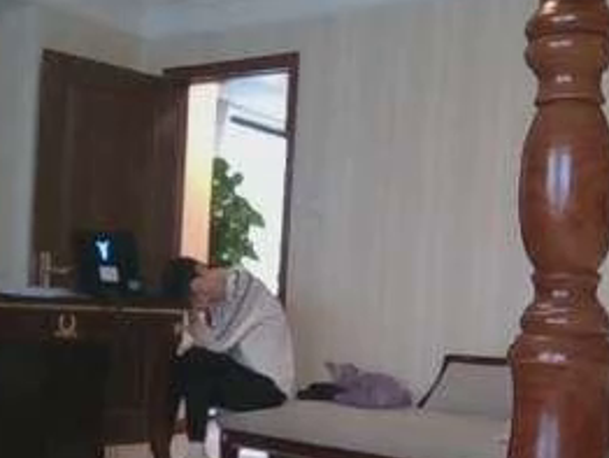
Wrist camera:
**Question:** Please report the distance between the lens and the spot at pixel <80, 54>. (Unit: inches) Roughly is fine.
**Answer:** around 193 inches

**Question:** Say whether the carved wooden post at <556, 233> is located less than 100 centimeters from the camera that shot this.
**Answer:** yes

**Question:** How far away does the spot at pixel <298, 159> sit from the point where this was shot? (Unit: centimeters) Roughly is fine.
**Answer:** around 461 centimeters

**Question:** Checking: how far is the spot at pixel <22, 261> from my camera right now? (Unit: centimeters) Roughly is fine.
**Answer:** around 457 centimeters

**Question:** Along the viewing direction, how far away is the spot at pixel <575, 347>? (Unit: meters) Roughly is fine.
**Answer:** around 0.71 meters

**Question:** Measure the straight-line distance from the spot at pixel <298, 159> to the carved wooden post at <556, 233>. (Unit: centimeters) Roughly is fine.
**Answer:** around 391 centimeters

